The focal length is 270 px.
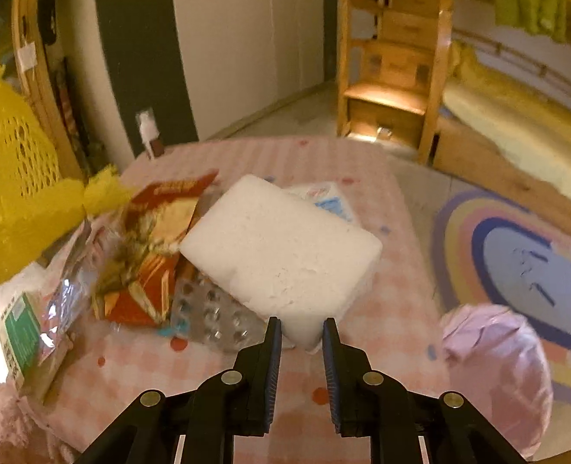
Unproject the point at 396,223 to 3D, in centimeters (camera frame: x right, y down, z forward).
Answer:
(12.0, -1.1, 27.4)

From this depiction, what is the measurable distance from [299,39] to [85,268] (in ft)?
6.976

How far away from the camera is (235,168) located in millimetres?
368

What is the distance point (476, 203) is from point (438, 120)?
0.404 metres

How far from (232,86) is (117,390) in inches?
60.63

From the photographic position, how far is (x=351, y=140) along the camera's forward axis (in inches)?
16.55

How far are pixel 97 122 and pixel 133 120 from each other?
26.9 centimetres

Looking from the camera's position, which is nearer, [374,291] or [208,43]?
[374,291]

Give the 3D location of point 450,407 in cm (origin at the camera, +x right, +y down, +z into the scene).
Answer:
(4.7, 4.9, 5.3)

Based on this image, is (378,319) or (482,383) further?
(482,383)

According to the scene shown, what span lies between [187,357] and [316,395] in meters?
0.099

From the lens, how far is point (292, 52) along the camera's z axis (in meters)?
1.653

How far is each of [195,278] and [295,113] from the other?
1763mm

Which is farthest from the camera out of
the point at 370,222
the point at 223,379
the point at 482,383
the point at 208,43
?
the point at 208,43

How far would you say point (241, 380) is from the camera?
0.242ft

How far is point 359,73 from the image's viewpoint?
137.3 cm

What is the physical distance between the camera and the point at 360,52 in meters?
1.282

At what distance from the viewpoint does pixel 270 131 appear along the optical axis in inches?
59.65

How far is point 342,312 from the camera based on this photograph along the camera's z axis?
0.123 meters

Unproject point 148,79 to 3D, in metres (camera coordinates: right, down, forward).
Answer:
(-0.589, -0.671, 0.903)

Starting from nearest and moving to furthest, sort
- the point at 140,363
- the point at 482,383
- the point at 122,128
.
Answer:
the point at 140,363 < the point at 482,383 < the point at 122,128

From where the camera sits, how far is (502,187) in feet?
3.082

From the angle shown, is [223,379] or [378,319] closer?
[223,379]
